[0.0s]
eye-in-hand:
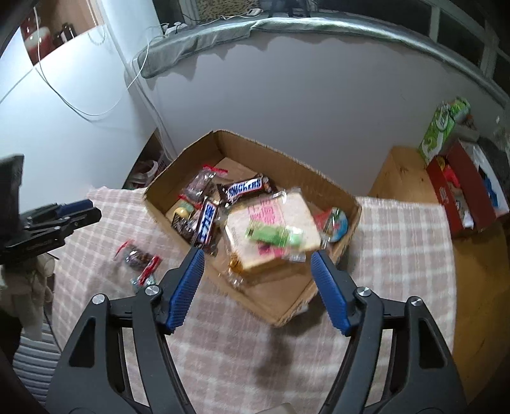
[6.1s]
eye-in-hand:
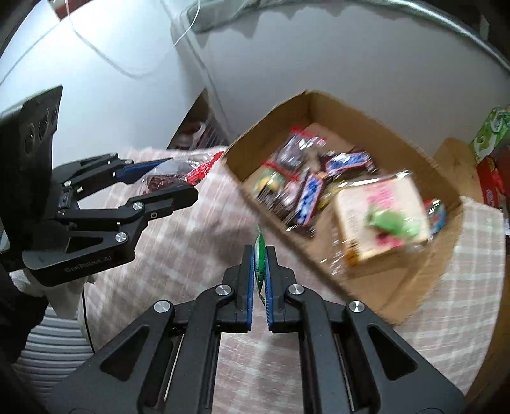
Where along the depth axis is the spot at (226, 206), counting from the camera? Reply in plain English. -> Its depth is about 26 centimetres.
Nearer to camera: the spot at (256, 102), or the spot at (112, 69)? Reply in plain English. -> The nearer one is the spot at (112, 69).
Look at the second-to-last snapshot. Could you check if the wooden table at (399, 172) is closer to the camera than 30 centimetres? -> No.
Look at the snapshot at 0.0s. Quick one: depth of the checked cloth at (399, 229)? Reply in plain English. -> 23 centimetres.
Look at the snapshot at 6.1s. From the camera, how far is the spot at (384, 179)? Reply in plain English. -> Estimated at 18 centimetres.
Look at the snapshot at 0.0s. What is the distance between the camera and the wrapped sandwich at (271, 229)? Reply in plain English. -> It's 22 centimetres away.
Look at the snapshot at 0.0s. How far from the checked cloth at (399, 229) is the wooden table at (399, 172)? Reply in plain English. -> The distance is about 49 centimetres.
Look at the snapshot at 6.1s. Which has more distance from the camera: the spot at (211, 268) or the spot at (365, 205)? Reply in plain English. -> The more distant is the spot at (211, 268).
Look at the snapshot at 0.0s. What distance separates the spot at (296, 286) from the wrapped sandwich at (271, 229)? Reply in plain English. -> It's about 8 centimetres.
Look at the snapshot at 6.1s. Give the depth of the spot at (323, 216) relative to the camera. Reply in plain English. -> Looks like 22 centimetres.
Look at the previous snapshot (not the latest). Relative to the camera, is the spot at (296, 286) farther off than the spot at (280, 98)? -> No.
